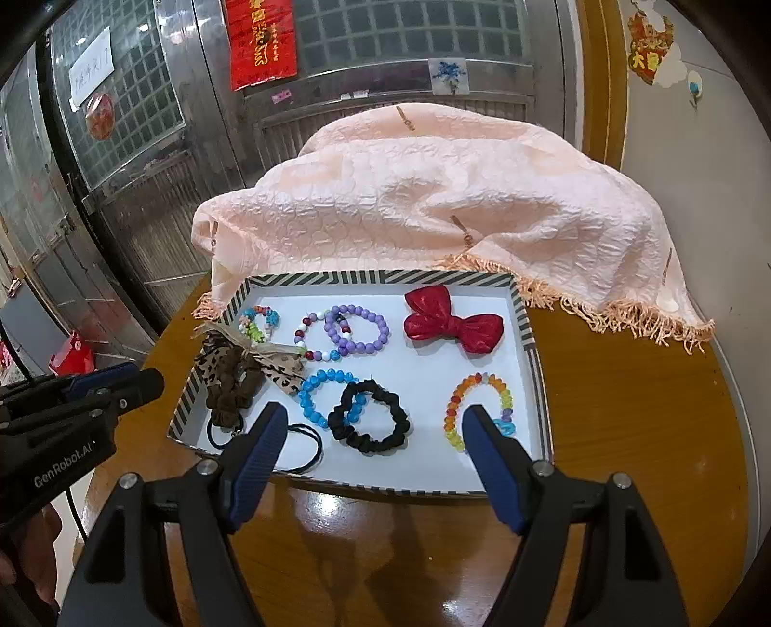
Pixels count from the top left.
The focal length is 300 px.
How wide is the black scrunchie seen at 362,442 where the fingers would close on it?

To grasp the black scrunchie seen at 362,442, the gripper must open about 62 mm.

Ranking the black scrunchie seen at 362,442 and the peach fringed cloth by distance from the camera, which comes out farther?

When the black scrunchie seen at 362,442 and the peach fringed cloth are compared by camera distance, the farther is the peach fringed cloth.

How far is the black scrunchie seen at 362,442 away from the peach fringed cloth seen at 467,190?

Measured in 3D, the distance from the black scrunchie seen at 362,442 to the peach fringed cloth seen at 467,190 is 310 mm.

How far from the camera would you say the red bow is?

The red bow appears at a camera distance of 274 mm.

